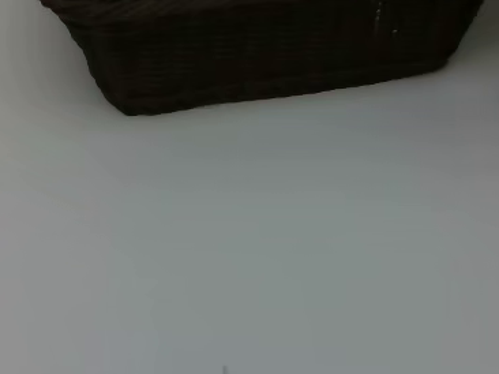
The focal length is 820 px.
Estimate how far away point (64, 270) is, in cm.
46.5
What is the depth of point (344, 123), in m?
0.545
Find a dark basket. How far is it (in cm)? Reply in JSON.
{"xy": [169, 45], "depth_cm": 48.9}
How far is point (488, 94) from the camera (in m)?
0.566
